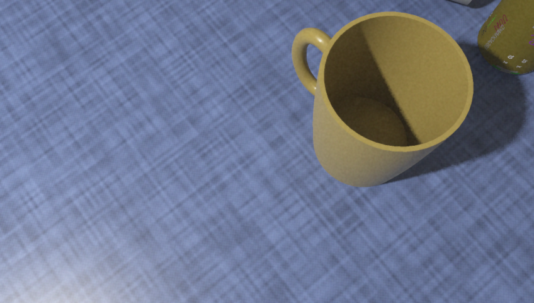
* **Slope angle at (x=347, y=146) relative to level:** 88°
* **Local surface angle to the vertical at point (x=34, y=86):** 90°
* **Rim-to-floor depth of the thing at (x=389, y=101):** 99 millimeters
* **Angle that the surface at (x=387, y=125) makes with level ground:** 0°
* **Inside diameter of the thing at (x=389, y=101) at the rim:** 78 millimeters
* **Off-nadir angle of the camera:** 18°
